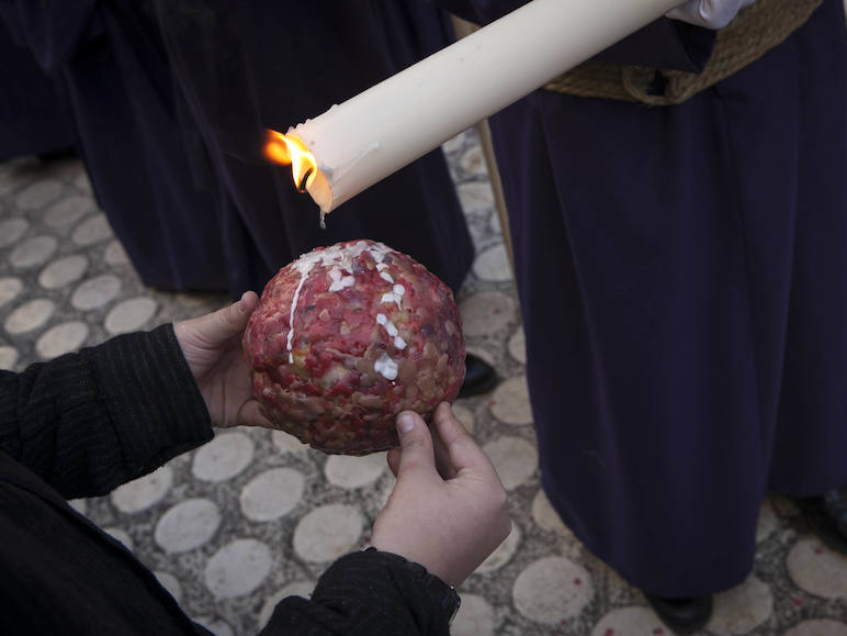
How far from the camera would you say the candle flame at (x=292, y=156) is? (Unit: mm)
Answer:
847 mm
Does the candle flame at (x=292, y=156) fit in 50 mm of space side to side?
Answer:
yes
